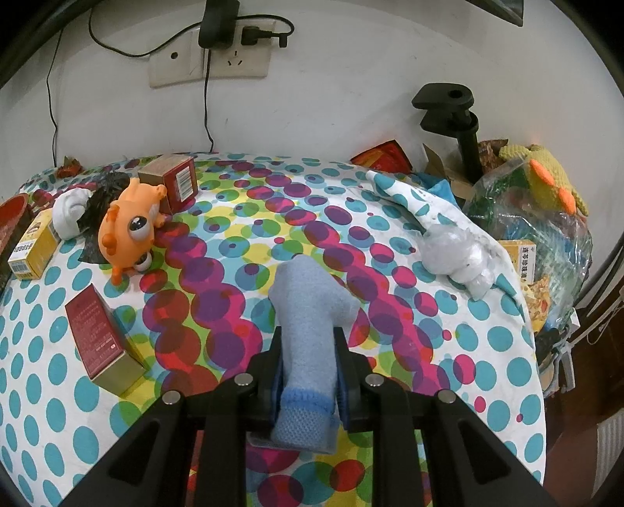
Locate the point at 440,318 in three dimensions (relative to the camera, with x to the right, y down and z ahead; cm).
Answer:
(10.0, 3.7, 15.9)

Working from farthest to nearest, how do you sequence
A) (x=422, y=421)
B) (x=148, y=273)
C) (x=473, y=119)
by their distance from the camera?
(x=473, y=119), (x=148, y=273), (x=422, y=421)

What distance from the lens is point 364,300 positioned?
163 mm

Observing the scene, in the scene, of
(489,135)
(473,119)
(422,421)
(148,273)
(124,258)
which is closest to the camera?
(422,421)

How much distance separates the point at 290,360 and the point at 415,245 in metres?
0.179

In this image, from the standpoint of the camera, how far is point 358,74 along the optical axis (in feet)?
0.746

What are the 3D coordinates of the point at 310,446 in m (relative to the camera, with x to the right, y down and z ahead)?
(0.001, 0.056, 0.061)

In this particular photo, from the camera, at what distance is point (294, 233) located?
0.201 metres

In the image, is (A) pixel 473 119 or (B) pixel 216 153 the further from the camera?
(B) pixel 216 153

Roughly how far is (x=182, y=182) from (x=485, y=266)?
28.2cm

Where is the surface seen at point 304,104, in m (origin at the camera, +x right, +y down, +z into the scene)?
(-0.005, -0.217, 0.262)

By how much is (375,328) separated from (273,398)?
0.096 m

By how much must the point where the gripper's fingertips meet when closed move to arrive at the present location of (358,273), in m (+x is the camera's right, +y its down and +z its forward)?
(0.038, -0.034, 0.050)

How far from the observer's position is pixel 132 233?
12.4 centimetres

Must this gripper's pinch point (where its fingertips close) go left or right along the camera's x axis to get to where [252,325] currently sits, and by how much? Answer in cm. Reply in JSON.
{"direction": "left", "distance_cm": 3.4}

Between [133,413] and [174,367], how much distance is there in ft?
0.131

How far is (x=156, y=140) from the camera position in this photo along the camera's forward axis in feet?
0.895

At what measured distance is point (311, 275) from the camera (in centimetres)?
11.6

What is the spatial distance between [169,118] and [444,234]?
373 mm

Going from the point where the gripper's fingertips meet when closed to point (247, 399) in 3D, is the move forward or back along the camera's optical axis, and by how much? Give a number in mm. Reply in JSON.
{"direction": "back", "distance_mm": 60}

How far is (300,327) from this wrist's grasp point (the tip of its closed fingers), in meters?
0.037

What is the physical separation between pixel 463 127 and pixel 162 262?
35.3 centimetres

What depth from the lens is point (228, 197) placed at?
227 millimetres

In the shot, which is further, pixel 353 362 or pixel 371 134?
pixel 371 134

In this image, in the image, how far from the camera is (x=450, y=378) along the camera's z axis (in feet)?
0.415

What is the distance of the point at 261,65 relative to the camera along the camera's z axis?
0.213m
